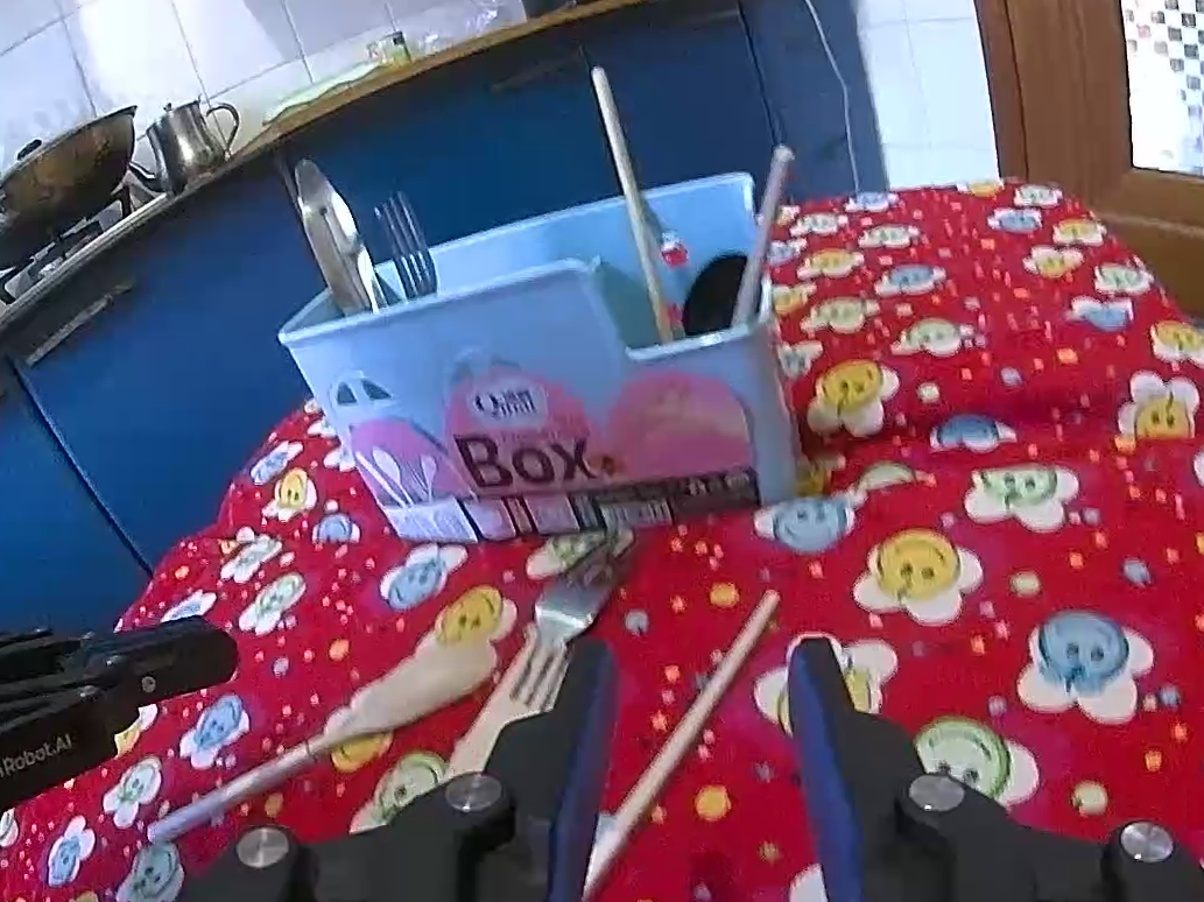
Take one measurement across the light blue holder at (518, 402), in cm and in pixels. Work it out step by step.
Actual size ≈ 12.6 cm
Edge pixels: (508, 226), (566, 532)
Size in the image = √((566 − 508)² + (532 − 226)²) = 311 px
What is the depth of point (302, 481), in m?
0.381
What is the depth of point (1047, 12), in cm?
105.3
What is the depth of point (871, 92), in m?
1.425
